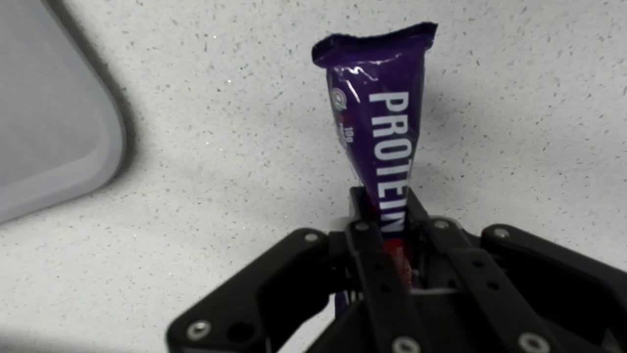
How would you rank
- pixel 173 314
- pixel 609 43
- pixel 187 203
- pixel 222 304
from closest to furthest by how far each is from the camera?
pixel 222 304 → pixel 609 43 → pixel 187 203 → pixel 173 314

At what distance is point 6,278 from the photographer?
31.5cm

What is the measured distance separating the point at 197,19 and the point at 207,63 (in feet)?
0.083

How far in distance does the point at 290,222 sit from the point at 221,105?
0.106 meters

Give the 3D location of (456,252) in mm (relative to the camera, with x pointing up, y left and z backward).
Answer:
(-23, -40, -102)

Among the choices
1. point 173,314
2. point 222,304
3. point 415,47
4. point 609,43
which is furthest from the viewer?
point 173,314

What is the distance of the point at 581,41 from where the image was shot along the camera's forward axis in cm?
21.2

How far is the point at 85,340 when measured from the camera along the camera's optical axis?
14.25 inches

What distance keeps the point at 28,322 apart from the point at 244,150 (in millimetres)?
296

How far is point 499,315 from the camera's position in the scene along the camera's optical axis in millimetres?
77

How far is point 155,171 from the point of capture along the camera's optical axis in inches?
10.19

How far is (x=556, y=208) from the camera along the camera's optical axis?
10.90 inches

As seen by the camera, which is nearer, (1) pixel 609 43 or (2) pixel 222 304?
(2) pixel 222 304

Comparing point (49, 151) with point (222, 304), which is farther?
point (49, 151)

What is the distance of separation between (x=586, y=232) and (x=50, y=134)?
40.7 cm

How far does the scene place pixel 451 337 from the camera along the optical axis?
0.080 m

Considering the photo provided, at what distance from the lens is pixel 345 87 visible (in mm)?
118

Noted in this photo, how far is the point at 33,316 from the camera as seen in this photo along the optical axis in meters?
0.342

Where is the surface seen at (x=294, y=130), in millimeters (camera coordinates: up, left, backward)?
(28, 15, -242)

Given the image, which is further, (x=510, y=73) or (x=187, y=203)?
(x=187, y=203)

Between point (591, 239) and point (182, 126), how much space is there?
33.1 centimetres

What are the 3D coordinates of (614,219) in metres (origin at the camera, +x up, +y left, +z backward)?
(-0.037, -0.234, -0.282)

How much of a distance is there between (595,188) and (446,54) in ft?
0.533
